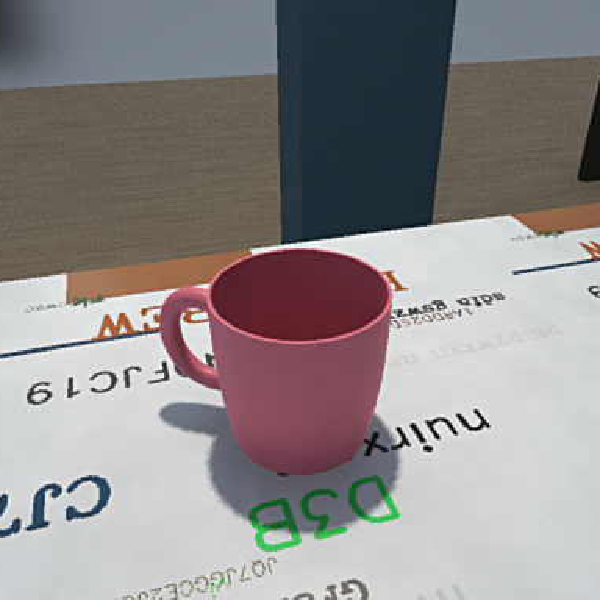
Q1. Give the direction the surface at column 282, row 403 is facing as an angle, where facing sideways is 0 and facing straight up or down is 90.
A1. 3 degrees

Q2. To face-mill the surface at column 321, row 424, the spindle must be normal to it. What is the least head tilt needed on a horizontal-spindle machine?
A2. 6 degrees

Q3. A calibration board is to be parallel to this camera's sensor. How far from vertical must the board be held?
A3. 32 degrees

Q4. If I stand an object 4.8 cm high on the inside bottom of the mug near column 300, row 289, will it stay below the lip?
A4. Yes

